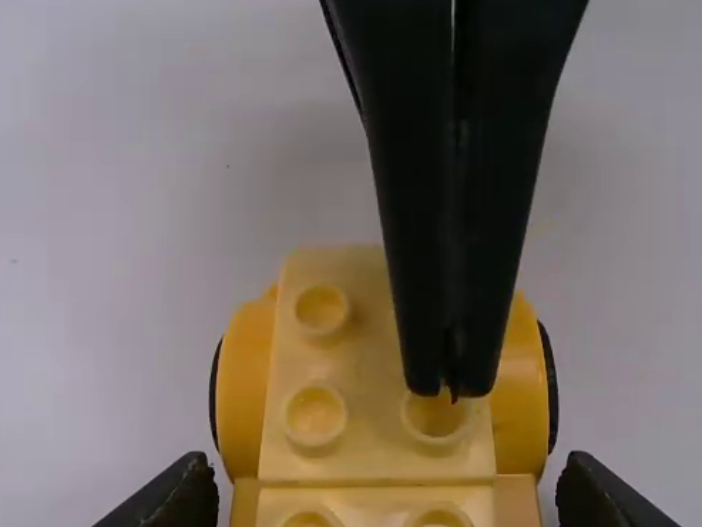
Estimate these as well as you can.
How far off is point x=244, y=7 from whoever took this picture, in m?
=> 0.218
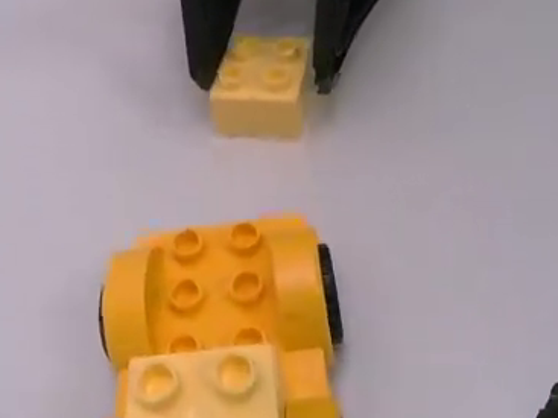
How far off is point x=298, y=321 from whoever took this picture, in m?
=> 0.142
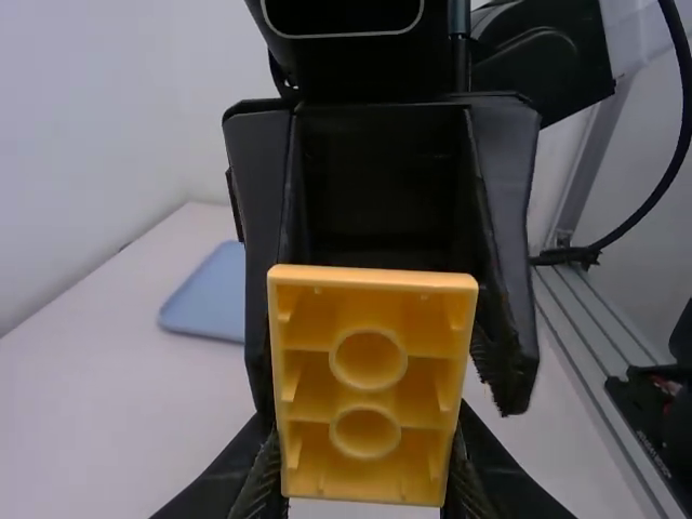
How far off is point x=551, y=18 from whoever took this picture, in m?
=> 0.183
